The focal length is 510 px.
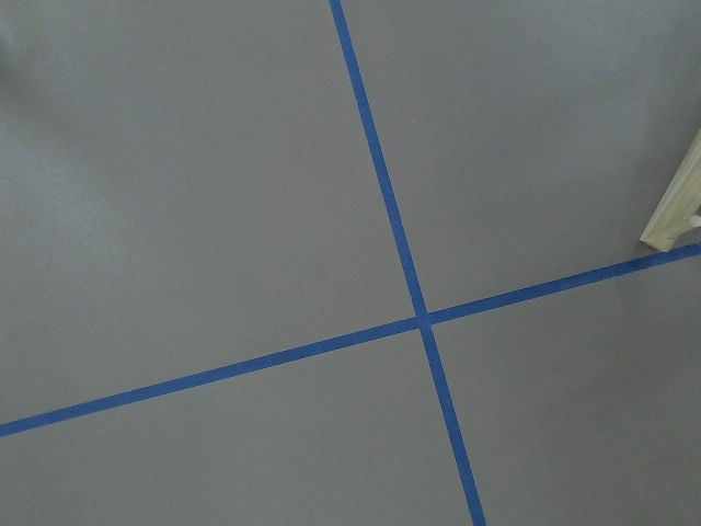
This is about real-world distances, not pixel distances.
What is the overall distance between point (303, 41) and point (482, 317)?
0.971 ft

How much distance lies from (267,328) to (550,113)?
1.011 feet

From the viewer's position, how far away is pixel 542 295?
42.4 centimetres

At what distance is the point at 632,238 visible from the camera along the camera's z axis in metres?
0.425

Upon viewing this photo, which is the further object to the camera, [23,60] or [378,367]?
[23,60]

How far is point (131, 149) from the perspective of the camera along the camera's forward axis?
46.5 cm

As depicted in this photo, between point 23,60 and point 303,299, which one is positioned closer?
point 303,299

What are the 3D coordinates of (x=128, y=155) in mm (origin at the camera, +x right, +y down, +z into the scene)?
(-203, -101, 465)

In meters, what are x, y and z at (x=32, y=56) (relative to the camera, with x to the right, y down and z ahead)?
(-0.305, -0.200, 0.485)

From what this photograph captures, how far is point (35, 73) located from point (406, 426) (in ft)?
1.551

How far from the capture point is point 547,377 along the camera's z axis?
1.364ft

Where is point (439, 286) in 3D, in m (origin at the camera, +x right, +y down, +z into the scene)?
(0.076, 0.018, 0.431)

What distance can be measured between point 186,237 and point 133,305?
75 millimetres

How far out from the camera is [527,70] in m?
0.450

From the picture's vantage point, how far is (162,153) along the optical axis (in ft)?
1.518

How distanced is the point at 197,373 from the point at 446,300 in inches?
8.68

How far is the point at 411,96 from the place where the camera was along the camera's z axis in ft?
1.489

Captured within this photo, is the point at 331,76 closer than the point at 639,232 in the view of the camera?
No

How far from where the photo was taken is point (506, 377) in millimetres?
418

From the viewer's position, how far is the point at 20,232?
46.2 cm

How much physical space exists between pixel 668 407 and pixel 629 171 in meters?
0.196
